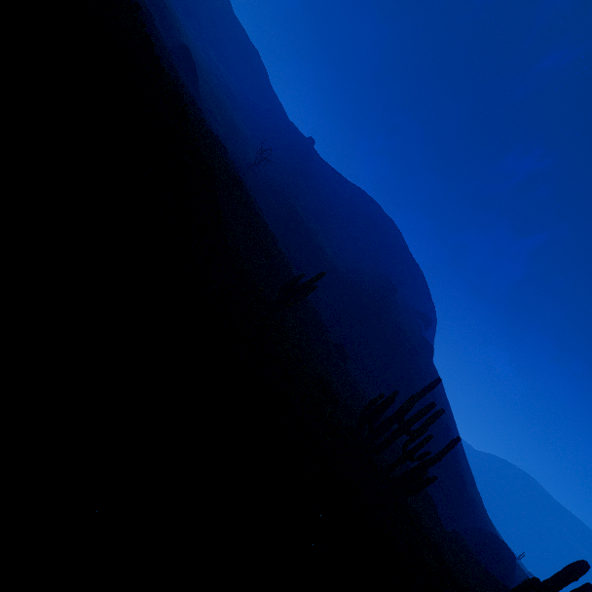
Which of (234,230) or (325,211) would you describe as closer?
(234,230)

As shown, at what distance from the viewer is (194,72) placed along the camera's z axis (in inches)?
1728

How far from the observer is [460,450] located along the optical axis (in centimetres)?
6151

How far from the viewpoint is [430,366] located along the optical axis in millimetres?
58953

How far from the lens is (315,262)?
54037 mm

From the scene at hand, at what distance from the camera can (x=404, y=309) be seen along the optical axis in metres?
70.0

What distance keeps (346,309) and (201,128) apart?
1443 inches

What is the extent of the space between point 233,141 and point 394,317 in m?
46.4

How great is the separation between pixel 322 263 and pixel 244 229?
33.5 metres

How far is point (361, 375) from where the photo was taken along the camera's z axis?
143 ft

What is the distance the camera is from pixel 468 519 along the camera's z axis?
44119 mm

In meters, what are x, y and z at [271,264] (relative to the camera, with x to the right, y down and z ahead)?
(-2.07, -2.70, 26.35)

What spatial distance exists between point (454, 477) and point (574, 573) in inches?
1721

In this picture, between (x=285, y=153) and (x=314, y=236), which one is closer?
(x=314, y=236)

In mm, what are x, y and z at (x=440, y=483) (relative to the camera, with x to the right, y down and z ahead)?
(18372, 23720, 39546)

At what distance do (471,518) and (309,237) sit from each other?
164ft

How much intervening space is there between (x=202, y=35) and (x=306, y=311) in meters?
87.4

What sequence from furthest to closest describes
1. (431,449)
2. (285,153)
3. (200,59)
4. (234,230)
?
(285,153) > (200,59) > (431,449) > (234,230)

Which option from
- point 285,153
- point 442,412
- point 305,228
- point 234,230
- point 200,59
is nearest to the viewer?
point 442,412

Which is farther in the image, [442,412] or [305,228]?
[305,228]

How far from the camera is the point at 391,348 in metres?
52.0

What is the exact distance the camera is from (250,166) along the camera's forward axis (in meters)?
55.1

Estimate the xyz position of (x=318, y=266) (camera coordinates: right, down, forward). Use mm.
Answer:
(4038, -5227, 54101)
